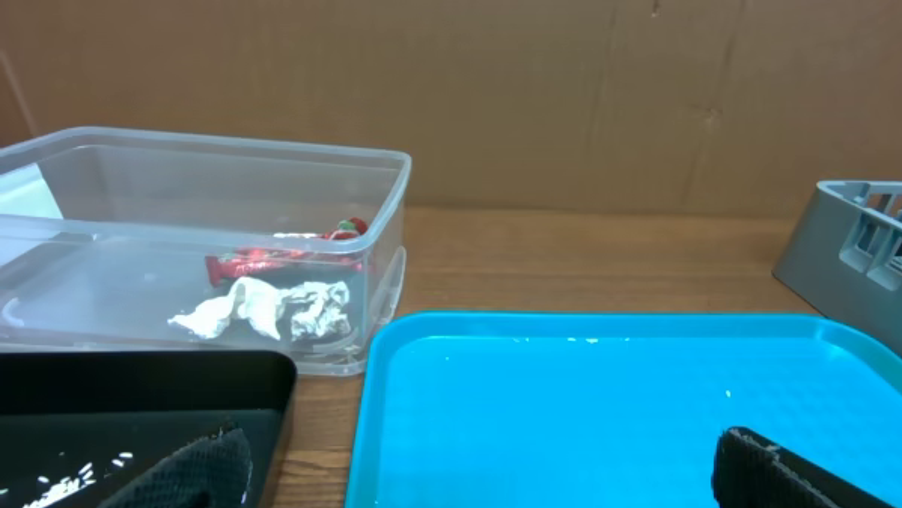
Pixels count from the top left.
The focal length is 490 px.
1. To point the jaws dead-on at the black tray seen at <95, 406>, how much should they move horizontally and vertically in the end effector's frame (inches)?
9.2 inches to the left, 5.1 inches down
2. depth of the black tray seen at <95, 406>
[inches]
Approx. 11.5 inches
